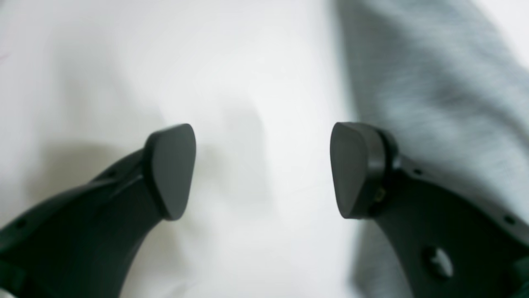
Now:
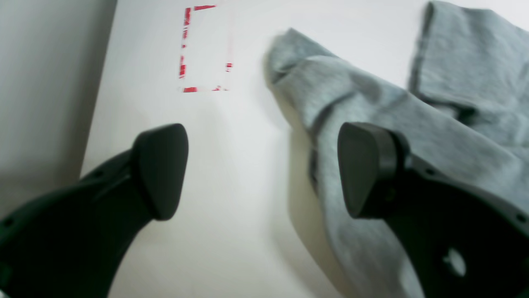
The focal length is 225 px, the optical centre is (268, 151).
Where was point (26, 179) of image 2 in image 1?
out of view
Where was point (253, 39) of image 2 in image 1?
[35, 22]
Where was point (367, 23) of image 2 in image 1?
[187, 20]
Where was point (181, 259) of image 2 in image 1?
out of view
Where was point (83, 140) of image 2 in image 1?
out of view
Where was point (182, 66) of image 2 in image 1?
out of view
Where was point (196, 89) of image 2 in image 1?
out of view
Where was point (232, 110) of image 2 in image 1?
out of view
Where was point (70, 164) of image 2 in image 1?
out of view
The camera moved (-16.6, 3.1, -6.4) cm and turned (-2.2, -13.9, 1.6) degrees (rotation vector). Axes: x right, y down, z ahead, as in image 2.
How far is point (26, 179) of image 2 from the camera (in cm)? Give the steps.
Same point in image 1: out of view, so can't triangulate
Depth ≈ 38.3 cm
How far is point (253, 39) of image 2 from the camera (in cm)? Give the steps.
Same point in image 1: (35, 22)
Lens distortion: too large to triangulate
Depth ≈ 34.5 cm
